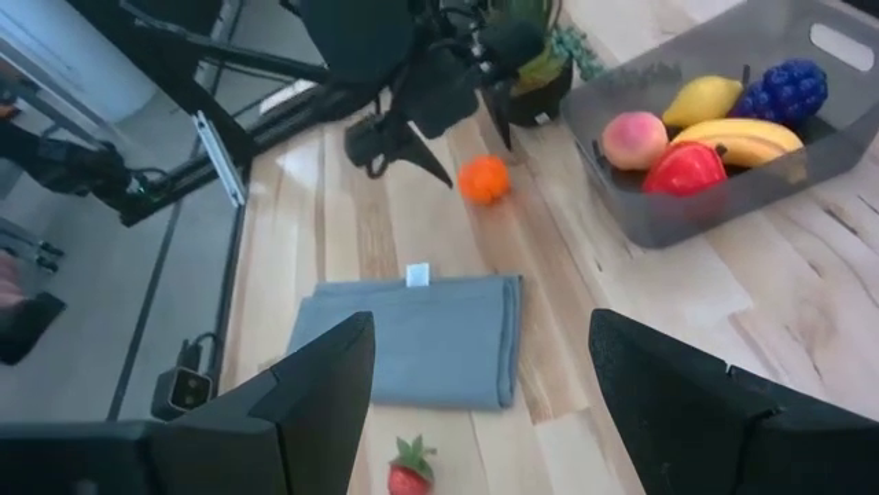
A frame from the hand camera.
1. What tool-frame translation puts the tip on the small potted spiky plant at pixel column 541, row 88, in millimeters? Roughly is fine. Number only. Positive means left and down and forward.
(-88, -51, +378)
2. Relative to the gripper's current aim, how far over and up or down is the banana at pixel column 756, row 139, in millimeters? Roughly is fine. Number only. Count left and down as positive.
(-228, -16)
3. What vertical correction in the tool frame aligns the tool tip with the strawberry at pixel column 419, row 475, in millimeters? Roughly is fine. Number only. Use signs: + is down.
+204
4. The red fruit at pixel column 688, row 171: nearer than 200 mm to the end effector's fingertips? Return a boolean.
False
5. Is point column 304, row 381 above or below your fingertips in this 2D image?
Below
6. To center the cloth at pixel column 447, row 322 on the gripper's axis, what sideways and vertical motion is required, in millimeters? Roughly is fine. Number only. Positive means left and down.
(+7, +141)
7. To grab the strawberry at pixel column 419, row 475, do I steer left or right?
left
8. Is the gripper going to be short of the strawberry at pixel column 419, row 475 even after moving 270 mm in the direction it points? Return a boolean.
False
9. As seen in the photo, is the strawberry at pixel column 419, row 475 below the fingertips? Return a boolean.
True
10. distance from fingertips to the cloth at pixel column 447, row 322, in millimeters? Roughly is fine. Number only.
286
